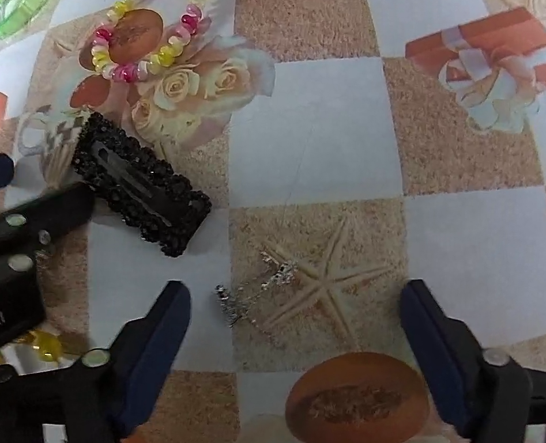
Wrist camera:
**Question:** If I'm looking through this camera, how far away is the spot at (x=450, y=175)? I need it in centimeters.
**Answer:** 12.5 cm.

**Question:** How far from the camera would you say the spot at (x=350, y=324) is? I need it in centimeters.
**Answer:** 12.2 cm.

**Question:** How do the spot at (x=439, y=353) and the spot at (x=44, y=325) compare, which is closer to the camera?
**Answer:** The spot at (x=439, y=353).

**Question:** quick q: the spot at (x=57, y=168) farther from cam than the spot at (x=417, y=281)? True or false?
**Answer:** True.

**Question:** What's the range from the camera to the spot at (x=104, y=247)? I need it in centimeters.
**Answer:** 14.0 cm.

